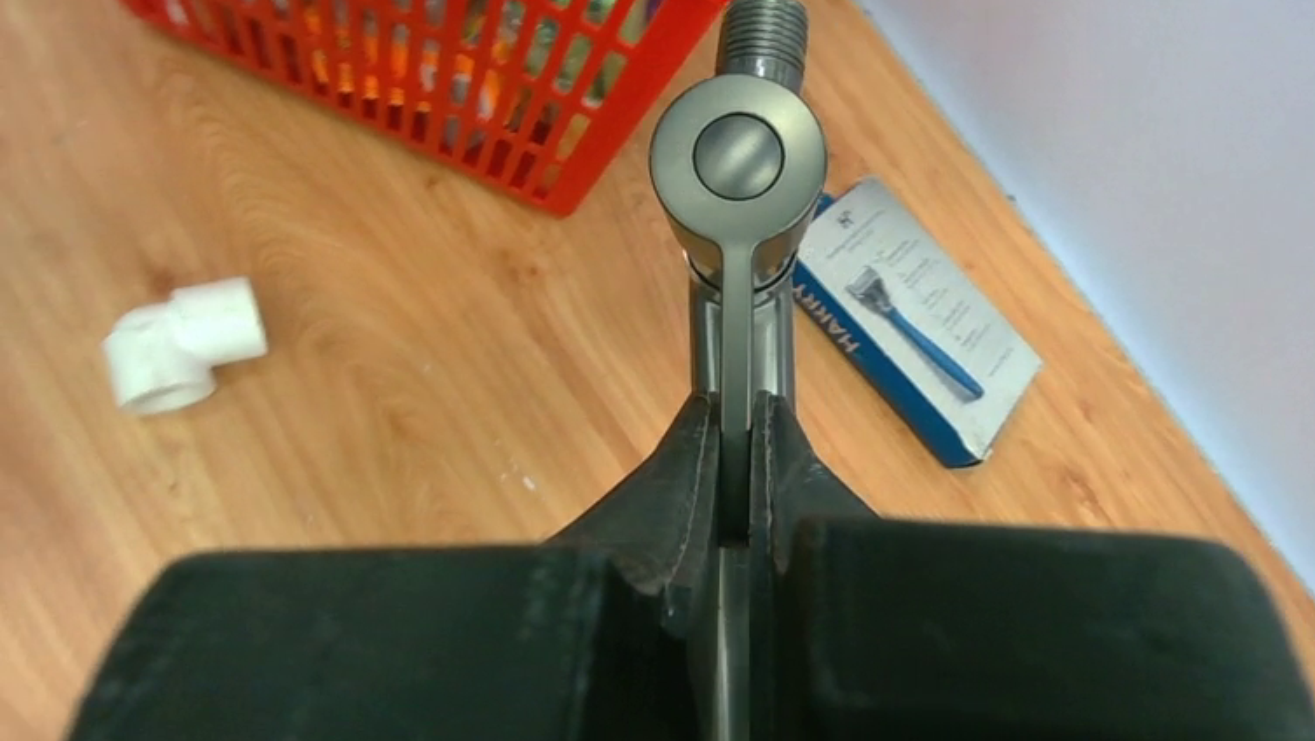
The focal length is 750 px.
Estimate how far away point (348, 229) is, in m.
0.401
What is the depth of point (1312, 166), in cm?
52.4
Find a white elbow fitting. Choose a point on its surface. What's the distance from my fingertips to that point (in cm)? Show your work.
Where the fingertips would meet: at (702, 417), depth ≈ 14.9 cm
White elbow fitting: at (177, 338), depth ≈ 31.6 cm
Forward = object depth - fingertip depth = 31.6 - 14.9 = 16.7 cm
Right of the fingertips ≈ -23.1 cm
Down from the fingertips ≈ -1.3 cm
Total distance = √(forward² + right² + down²) = √(16.7² + (-23.1)² + (-1.3)²) = 28.5 cm
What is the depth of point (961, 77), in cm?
68.1
